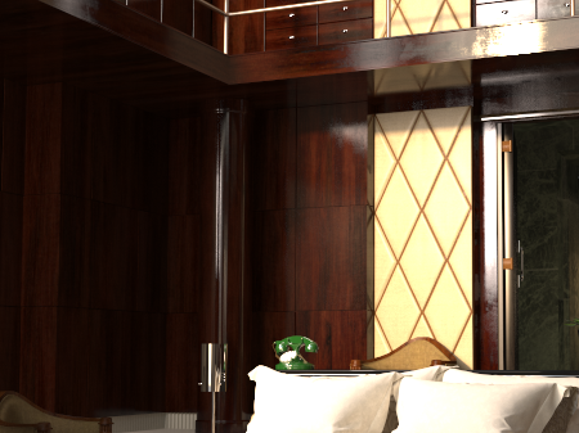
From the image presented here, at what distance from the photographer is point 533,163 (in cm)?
790

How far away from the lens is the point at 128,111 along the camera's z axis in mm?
6869

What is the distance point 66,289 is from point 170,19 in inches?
71.0

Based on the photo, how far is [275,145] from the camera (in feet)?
22.6

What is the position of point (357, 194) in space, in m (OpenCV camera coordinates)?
(0.39, -0.13, 6.63)

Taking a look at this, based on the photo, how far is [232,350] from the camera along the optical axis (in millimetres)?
6503

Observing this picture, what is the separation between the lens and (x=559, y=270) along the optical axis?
7.75m

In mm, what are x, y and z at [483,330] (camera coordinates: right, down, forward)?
(1102, 652, 6416)

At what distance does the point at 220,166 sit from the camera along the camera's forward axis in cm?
663

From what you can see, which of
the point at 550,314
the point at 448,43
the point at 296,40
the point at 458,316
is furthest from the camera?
the point at 550,314

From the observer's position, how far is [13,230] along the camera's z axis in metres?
6.28

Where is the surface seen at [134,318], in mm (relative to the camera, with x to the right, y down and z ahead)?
(-910, 602, 6808)

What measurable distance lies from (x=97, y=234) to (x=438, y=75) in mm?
2113

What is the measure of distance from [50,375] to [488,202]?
260 cm

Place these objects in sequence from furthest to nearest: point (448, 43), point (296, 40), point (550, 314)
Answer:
point (550, 314), point (296, 40), point (448, 43)

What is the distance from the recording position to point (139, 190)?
6937 millimetres

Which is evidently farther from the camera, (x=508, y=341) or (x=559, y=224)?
(x=559, y=224)

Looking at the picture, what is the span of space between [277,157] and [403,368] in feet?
4.95

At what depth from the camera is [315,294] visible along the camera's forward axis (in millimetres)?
6670

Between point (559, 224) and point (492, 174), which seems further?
point (559, 224)

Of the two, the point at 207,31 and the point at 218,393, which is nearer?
the point at 218,393

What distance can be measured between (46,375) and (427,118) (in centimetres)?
256

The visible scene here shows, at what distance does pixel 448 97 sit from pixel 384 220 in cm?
80
